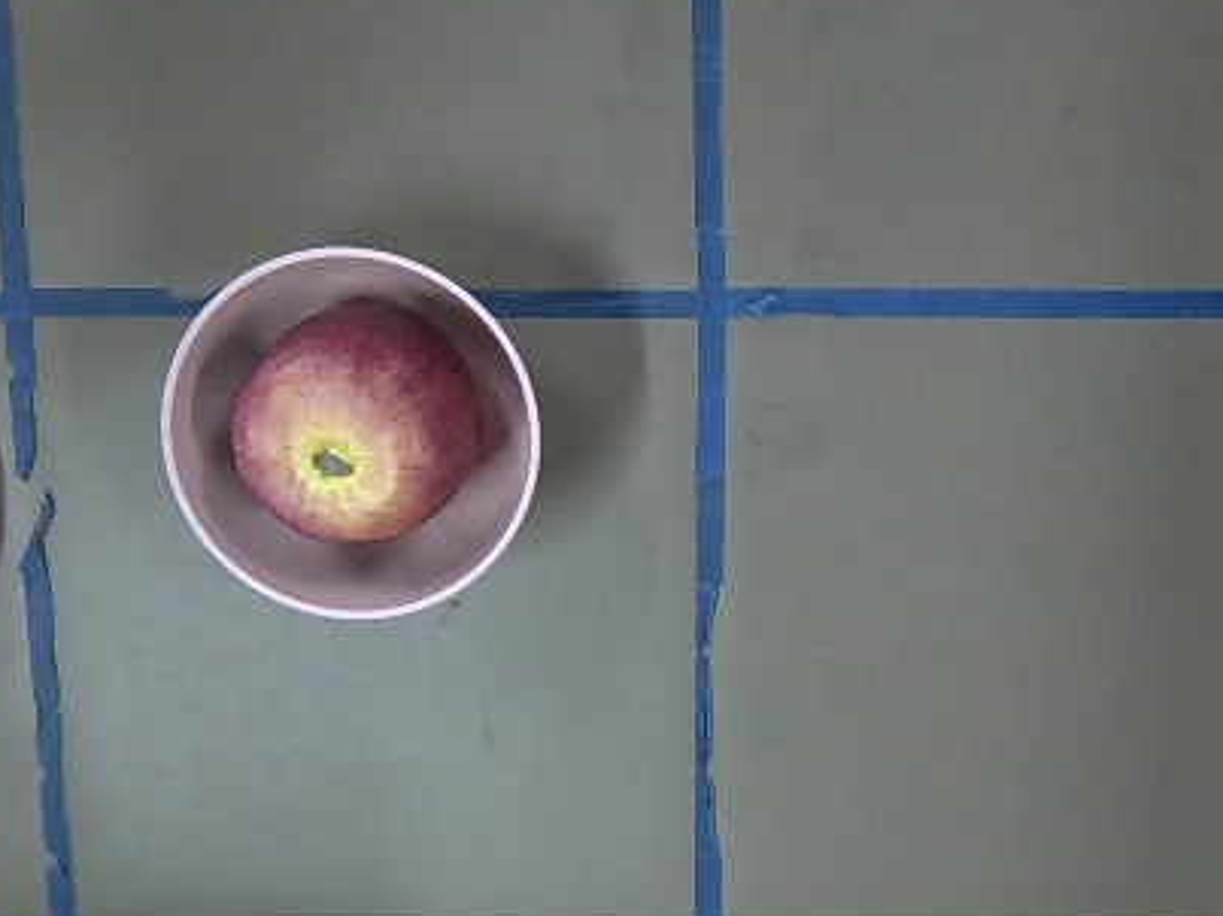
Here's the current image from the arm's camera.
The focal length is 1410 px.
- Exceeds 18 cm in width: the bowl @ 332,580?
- nope
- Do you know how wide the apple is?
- It measures about 7.7 cm.
